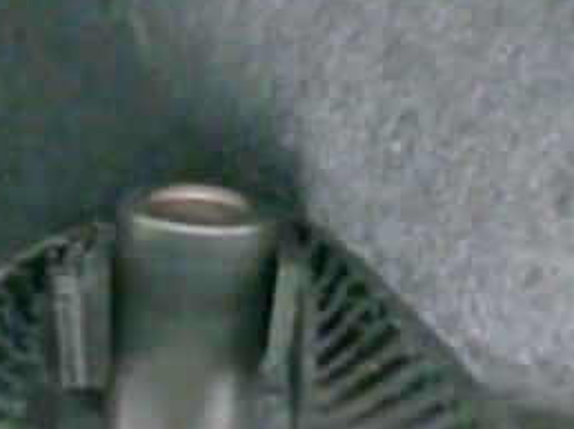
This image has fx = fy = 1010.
### I'd like the distance from the camera to the dark sleeve @ (183, 412). Use m.
The camera depth at the dark sleeve @ (183, 412) is 0.126 m.

### how far away is the surface at (570, 110) from the camera in this shot
Use m.
The camera depth at the surface at (570, 110) is 0.138 m.

### What's the z-distance of the surface at (236, 236) from the camera in m?
Seen from the camera, the surface at (236, 236) lies at a depth of 0.119 m.

